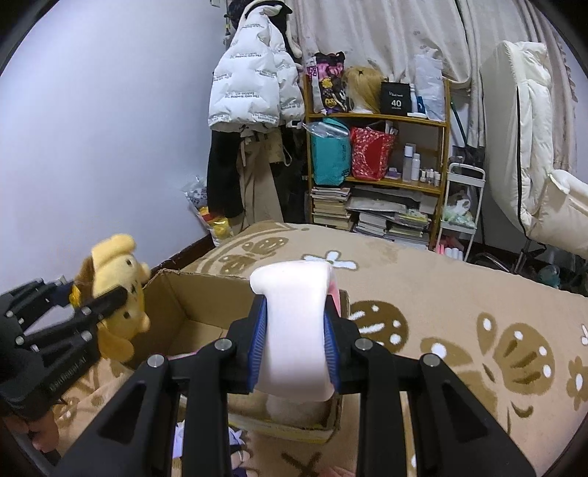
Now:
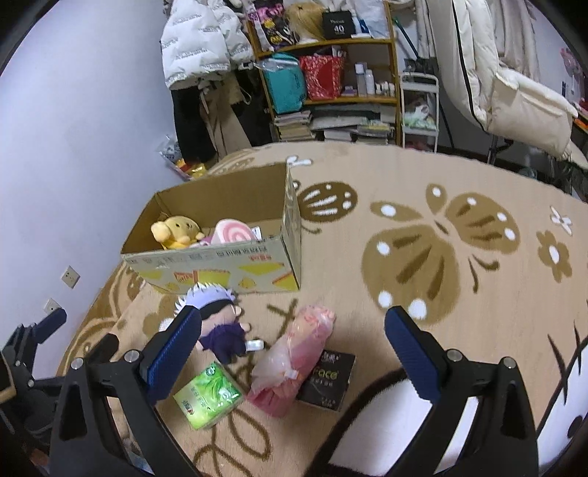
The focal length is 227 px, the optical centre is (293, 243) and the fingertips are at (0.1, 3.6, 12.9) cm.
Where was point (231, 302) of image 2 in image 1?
[239, 447]
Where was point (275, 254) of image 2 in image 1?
[318, 435]
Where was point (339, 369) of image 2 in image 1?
out of view
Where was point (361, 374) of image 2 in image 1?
out of view
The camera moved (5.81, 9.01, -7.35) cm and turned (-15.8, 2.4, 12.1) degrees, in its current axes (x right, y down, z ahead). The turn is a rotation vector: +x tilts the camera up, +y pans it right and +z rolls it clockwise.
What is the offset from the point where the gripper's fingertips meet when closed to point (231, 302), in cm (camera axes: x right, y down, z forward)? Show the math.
Same point in image 1: (239, 447)
Lens distortion: too large to triangulate
Depth by eye ≈ 27.9 cm
Right of the camera ≈ -8.0 cm
Down from the camera ≈ 7.6 cm
Offset = (right, down, depth) - fingertips = (-8.0, 7.6, 27.9) - (0.1, 3.6, 12.9) = (-8.1, 4.0, 15.0) cm
Between the fingers? no
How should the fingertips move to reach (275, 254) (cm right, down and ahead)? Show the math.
Same point in image 1: (318, 435)
Lens distortion: too large to triangulate
Depth by eye ≈ 23.8 cm
Right of the camera = (x - centre x) · depth / focal length = (275 - 293) · 23.8 / 227 = -1.9 cm
Down from the camera = (y - centre y) · depth / focal length = (254 - 243) · 23.8 / 227 = 1.2 cm
Offset = (right, down, depth) - fingertips = (-1.9, 1.2, 23.8) - (0.1, 3.6, 12.9) = (-2.0, -2.4, 10.9) cm
Between the fingers? no
